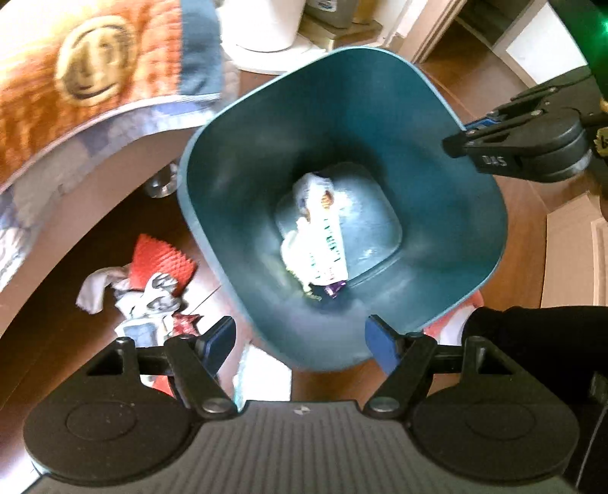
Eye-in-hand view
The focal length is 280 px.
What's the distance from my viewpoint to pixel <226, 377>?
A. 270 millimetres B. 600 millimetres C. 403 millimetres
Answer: C
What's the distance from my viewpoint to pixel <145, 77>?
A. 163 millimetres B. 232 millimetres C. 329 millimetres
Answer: A
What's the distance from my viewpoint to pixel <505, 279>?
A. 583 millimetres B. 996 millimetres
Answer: A
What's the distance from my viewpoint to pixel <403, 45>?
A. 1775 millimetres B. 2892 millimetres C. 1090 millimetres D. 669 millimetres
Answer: D
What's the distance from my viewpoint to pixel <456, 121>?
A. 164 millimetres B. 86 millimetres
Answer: A
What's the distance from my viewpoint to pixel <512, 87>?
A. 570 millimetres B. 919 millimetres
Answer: B
